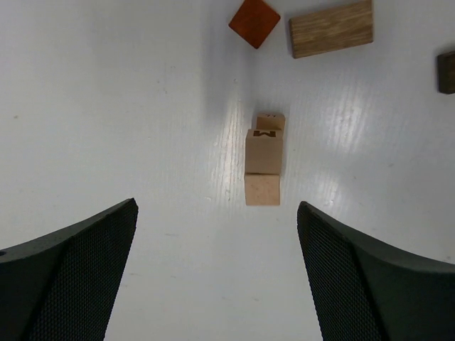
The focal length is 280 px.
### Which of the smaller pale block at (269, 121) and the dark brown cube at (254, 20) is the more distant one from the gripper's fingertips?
dark brown cube

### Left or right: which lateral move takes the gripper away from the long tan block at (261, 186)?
left

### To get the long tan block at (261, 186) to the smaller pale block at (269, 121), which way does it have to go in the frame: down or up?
up

